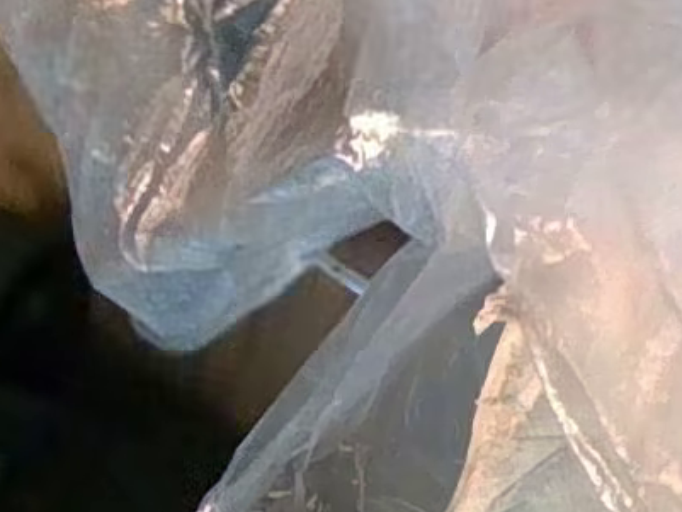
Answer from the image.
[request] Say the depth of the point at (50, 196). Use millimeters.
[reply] 663 millimeters
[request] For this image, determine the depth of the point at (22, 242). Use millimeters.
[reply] 624 millimeters
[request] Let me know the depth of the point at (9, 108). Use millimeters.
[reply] 640 millimeters
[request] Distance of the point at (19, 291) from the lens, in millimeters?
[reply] 609 millimeters
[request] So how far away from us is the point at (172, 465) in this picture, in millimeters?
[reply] 555 millimeters
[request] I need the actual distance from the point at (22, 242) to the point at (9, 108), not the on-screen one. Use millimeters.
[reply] 76 millimeters
